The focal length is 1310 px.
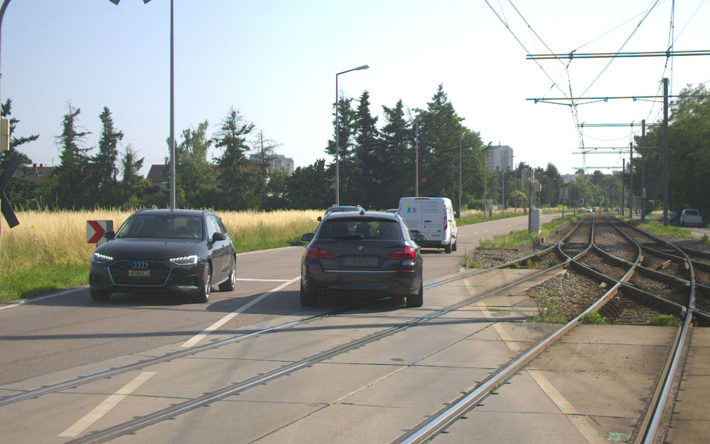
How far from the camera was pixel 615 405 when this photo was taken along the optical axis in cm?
1006

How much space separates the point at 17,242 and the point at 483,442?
20.6 meters

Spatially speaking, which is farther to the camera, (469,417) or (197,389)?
(197,389)

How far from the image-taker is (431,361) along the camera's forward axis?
1281 centimetres

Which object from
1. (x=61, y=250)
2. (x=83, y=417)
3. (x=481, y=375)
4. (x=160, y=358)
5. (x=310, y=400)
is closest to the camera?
(x=83, y=417)

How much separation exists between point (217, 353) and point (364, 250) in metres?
5.41

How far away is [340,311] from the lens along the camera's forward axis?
19.1 metres

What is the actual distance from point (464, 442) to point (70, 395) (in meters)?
3.73

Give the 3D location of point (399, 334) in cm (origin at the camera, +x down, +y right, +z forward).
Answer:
(133, 53, 1558)

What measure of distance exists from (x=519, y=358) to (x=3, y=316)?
724 centimetres

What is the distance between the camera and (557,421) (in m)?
9.40

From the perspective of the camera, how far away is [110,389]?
36.3 ft

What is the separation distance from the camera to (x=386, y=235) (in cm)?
1869

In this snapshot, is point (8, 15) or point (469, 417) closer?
point (469, 417)

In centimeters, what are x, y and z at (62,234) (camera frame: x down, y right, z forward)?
(27, -665, 2971)

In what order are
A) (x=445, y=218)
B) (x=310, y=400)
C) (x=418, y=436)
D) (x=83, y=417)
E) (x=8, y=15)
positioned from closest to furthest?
(x=418, y=436) < (x=83, y=417) < (x=310, y=400) < (x=8, y=15) < (x=445, y=218)

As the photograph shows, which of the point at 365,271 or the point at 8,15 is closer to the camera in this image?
the point at 365,271

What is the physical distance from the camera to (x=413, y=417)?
9516mm

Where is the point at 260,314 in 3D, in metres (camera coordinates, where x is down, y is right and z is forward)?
(1.28, -1.31, 18.17)

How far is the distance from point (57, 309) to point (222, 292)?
10.8 feet

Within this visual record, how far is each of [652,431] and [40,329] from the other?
8701 millimetres

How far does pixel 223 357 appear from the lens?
13122mm

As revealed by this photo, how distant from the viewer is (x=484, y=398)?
10477 mm
